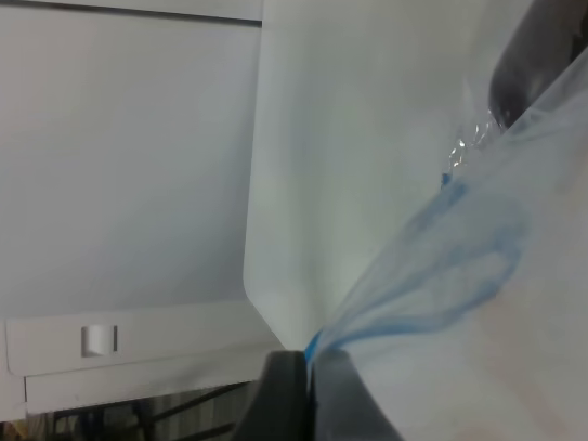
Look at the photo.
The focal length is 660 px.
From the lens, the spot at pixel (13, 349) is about 1288 mm away.
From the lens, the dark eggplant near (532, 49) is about 349 mm away.
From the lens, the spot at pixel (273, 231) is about 717 mm away.
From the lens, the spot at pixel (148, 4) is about 672 mm away.
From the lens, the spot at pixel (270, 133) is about 708 mm away.
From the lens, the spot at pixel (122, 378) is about 1422 mm away.
